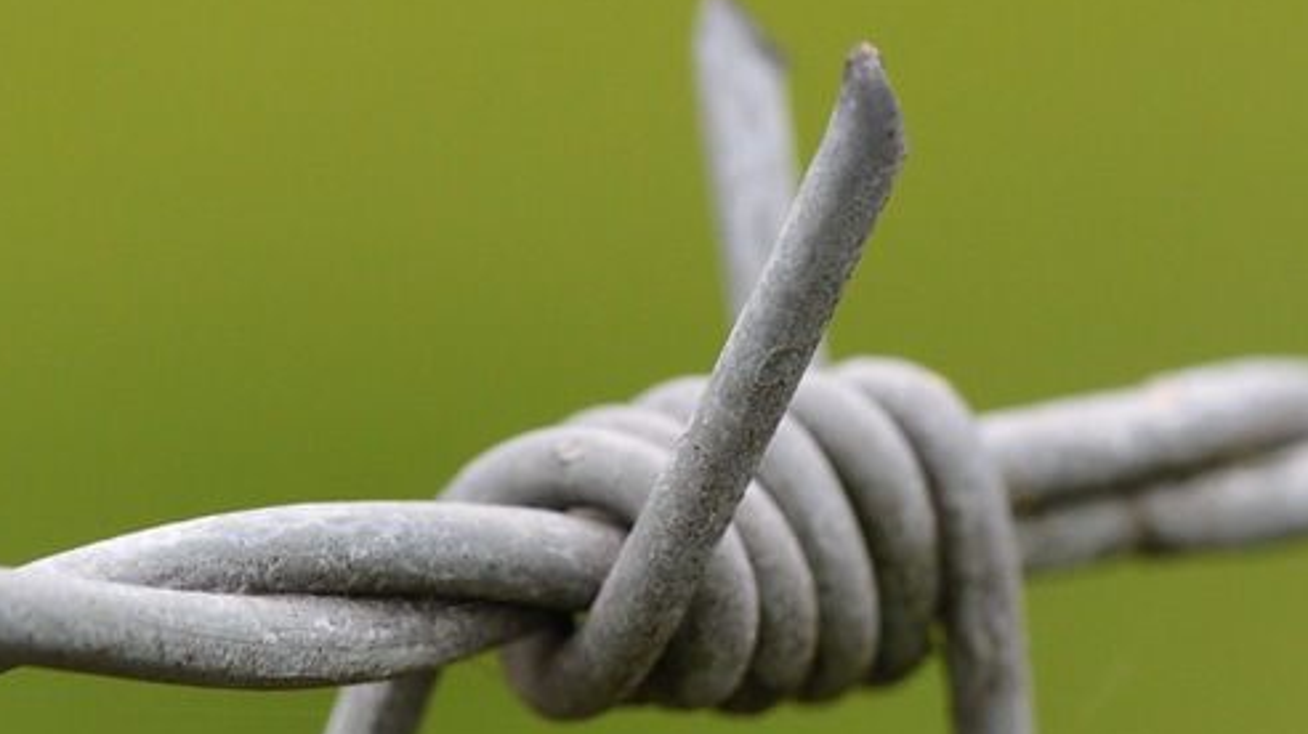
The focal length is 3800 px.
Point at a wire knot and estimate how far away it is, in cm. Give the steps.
Position in the image: (774, 554)
Edges: (445, 495), (1003, 490)
Span in the image = √((1003 - 445)² + (495 - 490)²) = 558 px
Physical span ≈ 1.3 cm
Depth = focal length · physical span / span in the image = 3800 · 1.3 / 558 = 8.9 cm
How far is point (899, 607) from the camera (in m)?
0.091
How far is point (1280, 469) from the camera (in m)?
0.109
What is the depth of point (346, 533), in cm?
8.1
